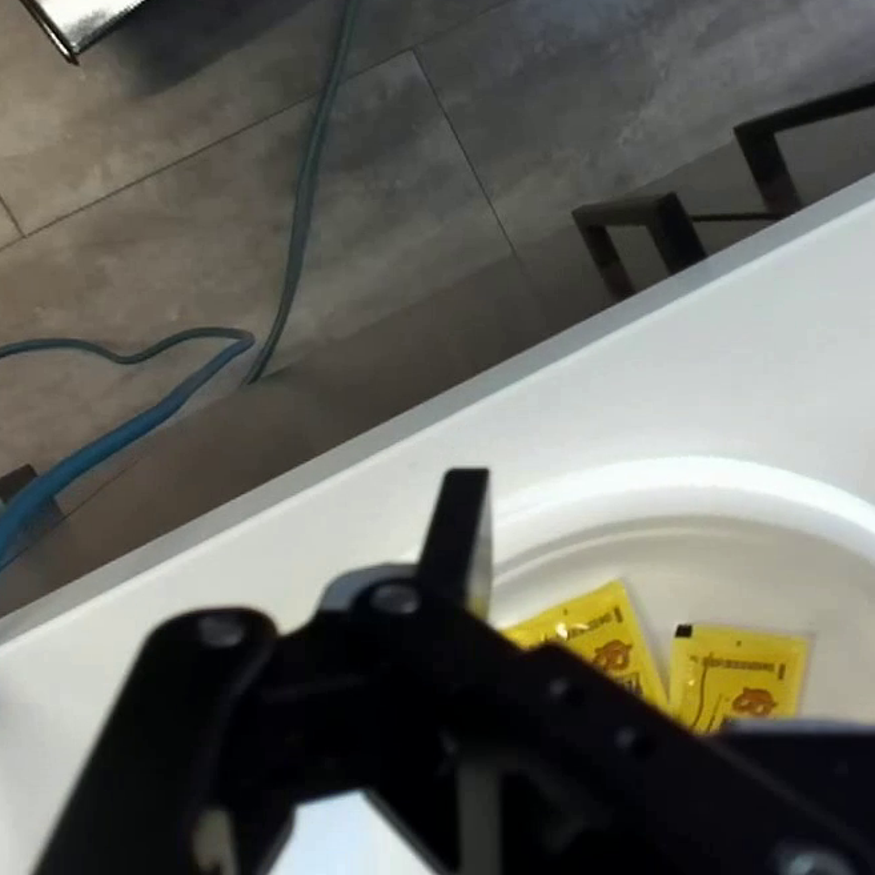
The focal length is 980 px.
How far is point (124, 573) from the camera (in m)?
0.262
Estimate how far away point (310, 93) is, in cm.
105.7
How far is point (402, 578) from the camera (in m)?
0.118
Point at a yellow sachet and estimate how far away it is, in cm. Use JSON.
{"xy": [735, 663], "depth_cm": 27.8}
